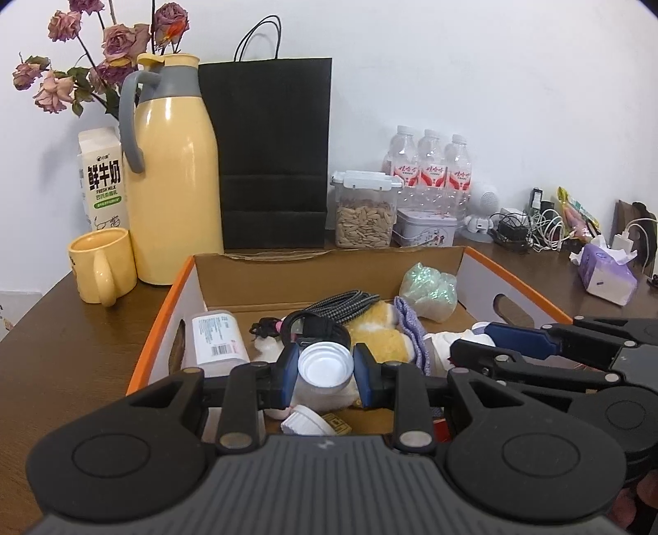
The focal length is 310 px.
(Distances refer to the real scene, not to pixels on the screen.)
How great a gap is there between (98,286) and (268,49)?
50.7 cm

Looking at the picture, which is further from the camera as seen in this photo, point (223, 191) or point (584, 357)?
point (223, 191)

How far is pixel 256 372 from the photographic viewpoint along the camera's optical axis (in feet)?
0.323

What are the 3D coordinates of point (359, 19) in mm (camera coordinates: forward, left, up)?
(458, -66, 515)

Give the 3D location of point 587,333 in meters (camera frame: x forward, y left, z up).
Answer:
(0.130, -0.154, -0.035)

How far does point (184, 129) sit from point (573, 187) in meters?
0.977

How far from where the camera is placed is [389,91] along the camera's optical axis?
1.759 ft

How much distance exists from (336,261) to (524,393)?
251mm

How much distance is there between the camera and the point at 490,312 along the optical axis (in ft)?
1.028

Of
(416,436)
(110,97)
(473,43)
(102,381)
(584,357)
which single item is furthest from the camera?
(473,43)

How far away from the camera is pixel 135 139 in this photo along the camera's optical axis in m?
0.274

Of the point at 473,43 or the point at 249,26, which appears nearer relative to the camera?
the point at 249,26

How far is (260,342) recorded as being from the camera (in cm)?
22.0

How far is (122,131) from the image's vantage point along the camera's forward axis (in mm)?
260

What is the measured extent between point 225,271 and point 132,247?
0.180m

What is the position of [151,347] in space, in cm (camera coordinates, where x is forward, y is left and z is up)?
(16.2, 10.7, -4.4)

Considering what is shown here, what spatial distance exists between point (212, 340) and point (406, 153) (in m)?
0.526

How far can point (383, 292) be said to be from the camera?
364 millimetres

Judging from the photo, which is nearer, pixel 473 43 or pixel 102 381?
pixel 102 381

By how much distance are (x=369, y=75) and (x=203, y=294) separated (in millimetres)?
514

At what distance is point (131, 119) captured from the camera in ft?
0.847

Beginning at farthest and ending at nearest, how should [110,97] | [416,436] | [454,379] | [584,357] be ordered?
[110,97] → [584,357] → [454,379] → [416,436]

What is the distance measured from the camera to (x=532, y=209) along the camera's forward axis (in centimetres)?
64.6
